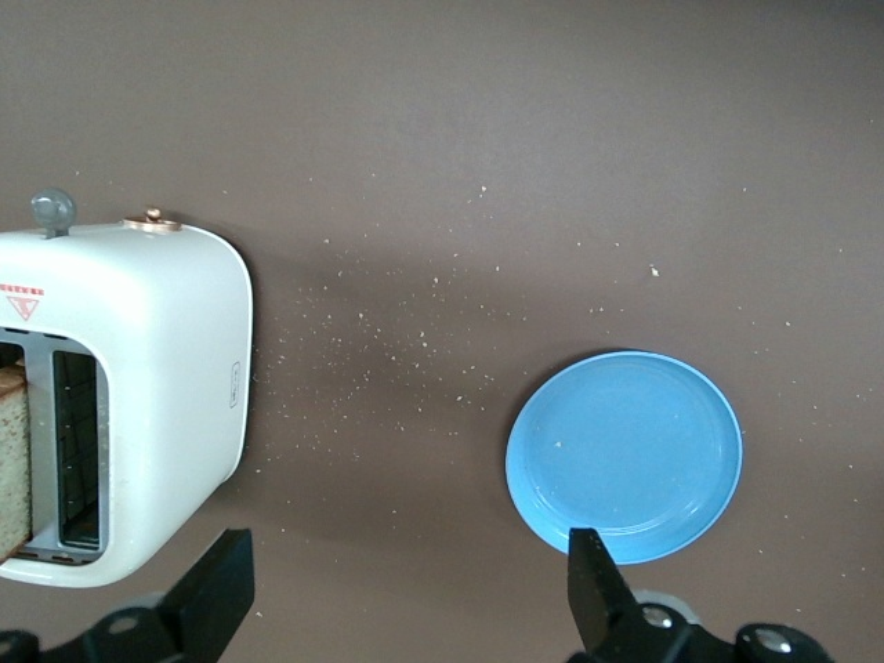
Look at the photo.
1. For alignment with the bread at (14, 386), how much vertical motion in the tool frame does the gripper need?
2.3 cm up
2. What left/right and up/down correction puts the white toaster at (127, 314) dead ahead of the jaws?
16.6 cm to the left; 6.3 cm up
3. Suppose you drive the end effector forward by 10 cm. Would you still come up short of the blue plate at (625, 448)? (yes/no)
Yes
